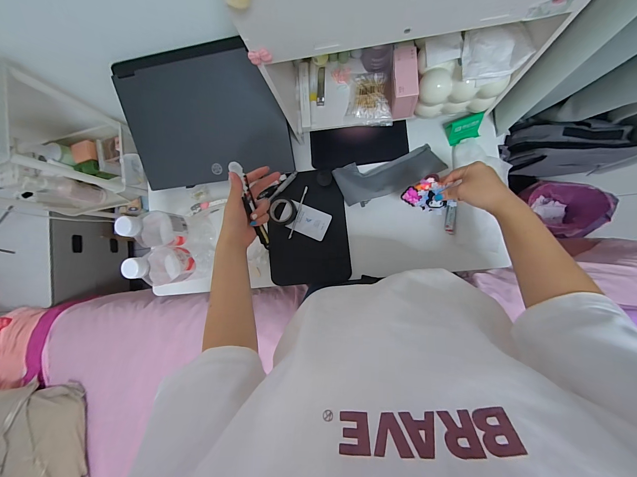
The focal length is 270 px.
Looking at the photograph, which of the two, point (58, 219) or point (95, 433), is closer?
point (95, 433)

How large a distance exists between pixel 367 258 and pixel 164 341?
0.667m

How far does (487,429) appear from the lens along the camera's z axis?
164 millimetres

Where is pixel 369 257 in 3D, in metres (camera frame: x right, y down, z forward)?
(0.113, 0.043, 0.610)

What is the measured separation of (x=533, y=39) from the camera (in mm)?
368

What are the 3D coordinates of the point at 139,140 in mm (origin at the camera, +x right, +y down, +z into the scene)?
(-402, -221, 618)

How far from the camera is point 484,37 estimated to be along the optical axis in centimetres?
40.3

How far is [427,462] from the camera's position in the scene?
156 millimetres

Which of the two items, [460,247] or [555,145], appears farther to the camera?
[555,145]

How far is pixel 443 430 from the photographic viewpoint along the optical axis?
0.168m

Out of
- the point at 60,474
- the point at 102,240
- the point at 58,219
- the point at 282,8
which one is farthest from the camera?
the point at 102,240

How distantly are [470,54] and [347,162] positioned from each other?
280 mm

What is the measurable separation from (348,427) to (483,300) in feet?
0.972

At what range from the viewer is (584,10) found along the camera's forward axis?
0.980 feet

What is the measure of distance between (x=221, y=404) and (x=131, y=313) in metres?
0.816

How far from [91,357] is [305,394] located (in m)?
1.019

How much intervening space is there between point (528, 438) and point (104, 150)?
1.049 m

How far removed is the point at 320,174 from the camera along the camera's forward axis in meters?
0.585

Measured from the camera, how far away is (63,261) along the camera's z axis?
3.473 feet

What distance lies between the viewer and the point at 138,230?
452 mm

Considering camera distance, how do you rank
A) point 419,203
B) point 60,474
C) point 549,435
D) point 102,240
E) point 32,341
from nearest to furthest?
point 549,435 → point 419,203 → point 60,474 → point 32,341 → point 102,240

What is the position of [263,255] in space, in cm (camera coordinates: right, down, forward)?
(-12.2, 3.8, 60.9)

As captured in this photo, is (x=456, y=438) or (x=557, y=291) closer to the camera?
(x=456, y=438)
